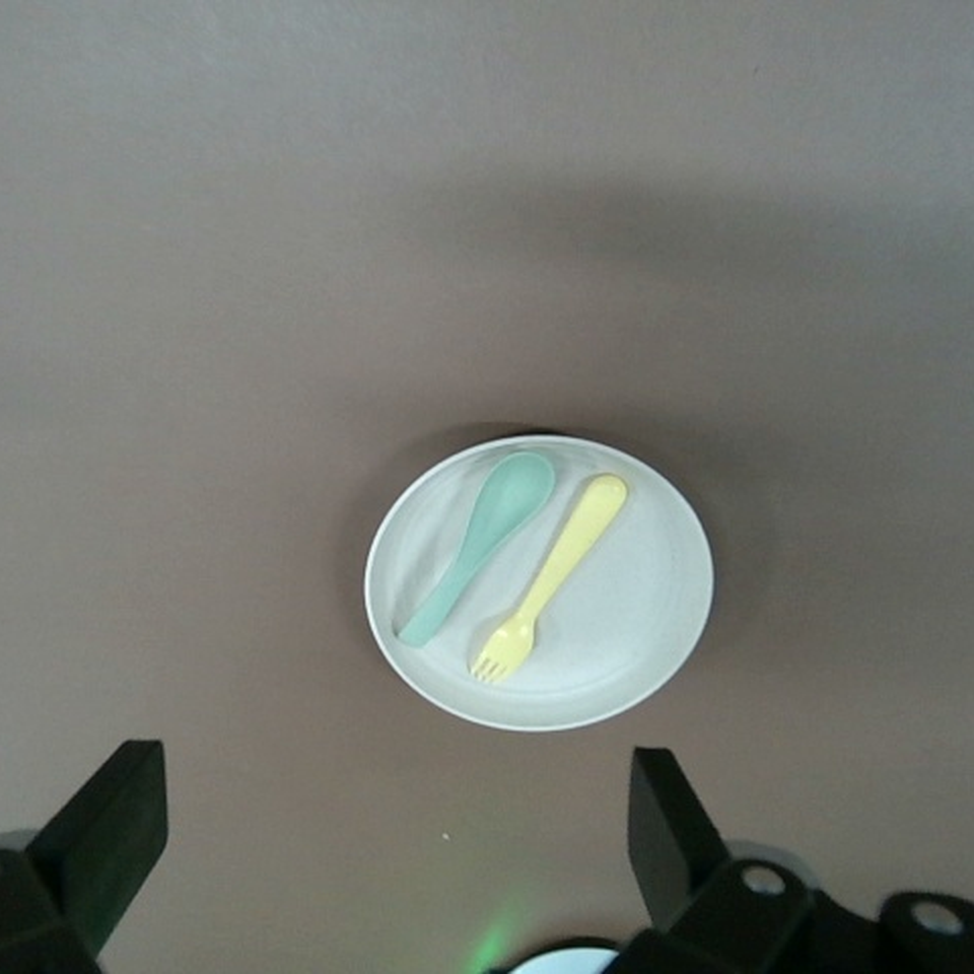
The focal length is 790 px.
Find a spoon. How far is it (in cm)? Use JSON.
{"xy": [516, 488], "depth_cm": 43.5}
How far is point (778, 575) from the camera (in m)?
0.468
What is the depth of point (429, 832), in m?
0.570
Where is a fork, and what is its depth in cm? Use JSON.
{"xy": [508, 648], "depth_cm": 48.5}
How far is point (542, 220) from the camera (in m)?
0.389
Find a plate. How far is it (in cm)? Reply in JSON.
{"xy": [625, 619], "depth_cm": 48.3}
